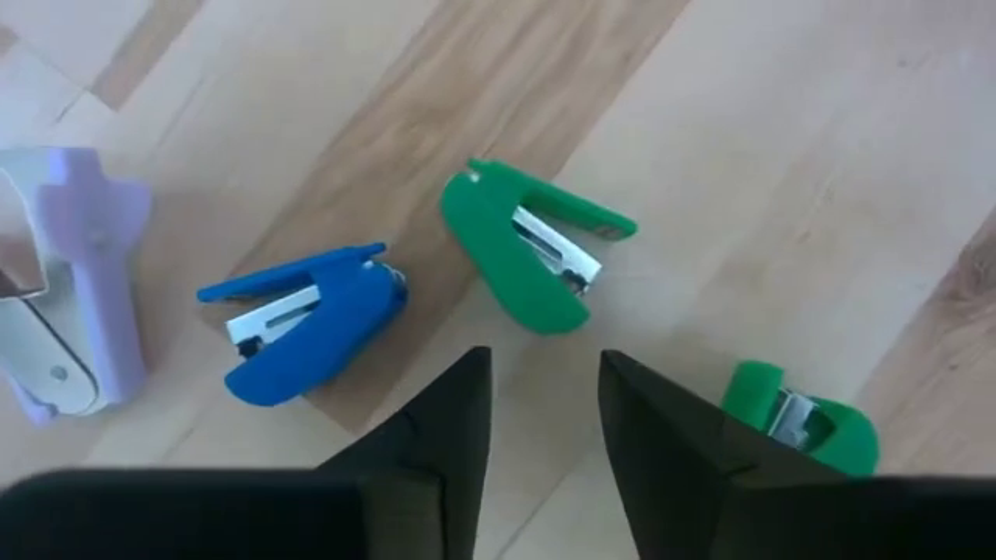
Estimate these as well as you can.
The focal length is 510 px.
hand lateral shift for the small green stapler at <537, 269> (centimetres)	left: 0.3
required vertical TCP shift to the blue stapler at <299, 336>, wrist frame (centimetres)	up: 1.1
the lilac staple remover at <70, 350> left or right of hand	left
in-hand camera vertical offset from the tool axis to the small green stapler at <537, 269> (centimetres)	up: 2.3
